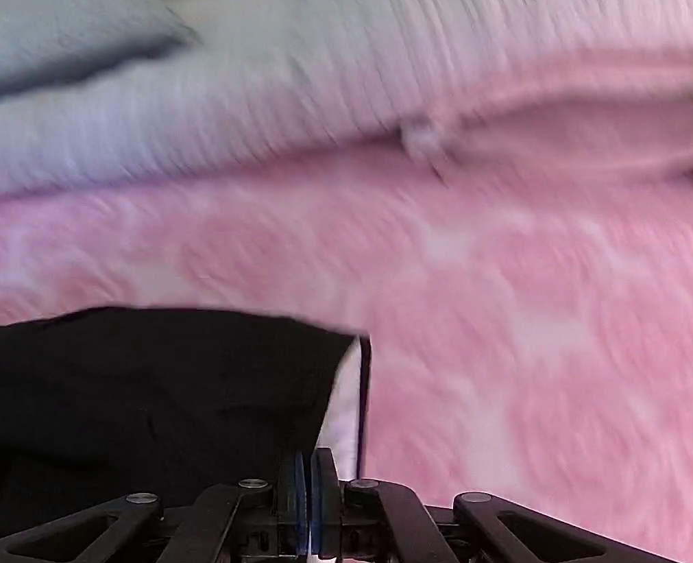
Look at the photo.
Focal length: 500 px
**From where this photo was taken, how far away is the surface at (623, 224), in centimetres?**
48.4 centimetres from the camera.

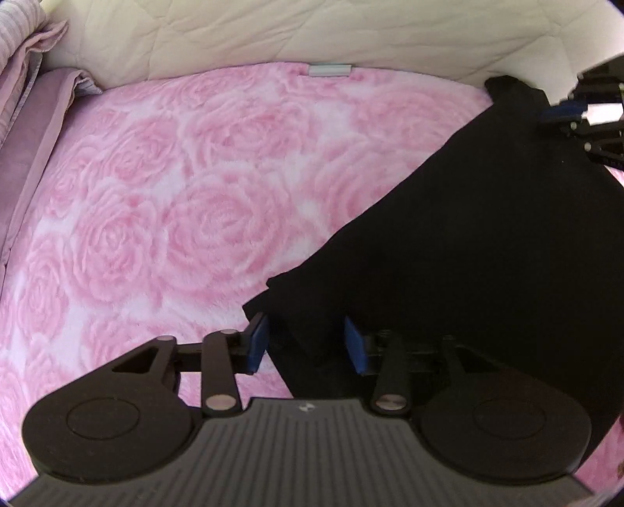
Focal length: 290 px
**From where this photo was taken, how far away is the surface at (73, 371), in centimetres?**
18.8 centimetres from the camera.

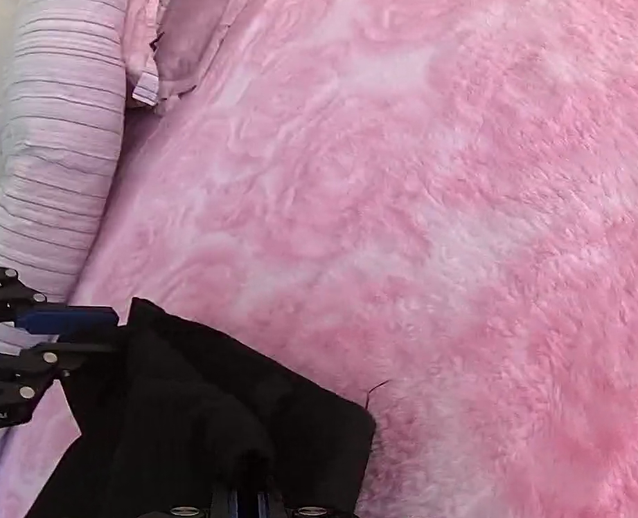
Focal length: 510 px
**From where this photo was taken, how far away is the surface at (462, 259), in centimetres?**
17.5 centimetres from the camera.

